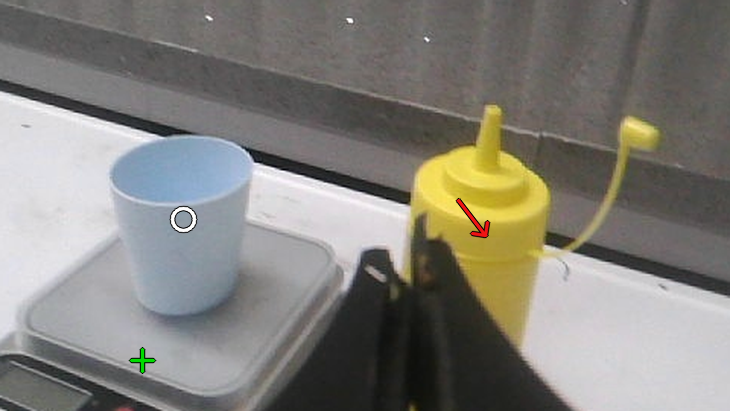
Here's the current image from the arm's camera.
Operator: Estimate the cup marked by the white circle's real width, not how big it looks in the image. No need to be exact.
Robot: That'd be about 0.06 metres.
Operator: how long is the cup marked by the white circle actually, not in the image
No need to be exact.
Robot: around 0.10 metres
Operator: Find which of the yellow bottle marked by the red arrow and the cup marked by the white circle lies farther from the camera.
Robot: The cup is the more distant one.
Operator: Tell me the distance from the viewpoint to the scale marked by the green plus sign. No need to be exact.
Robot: The depth is 0.39 metres.
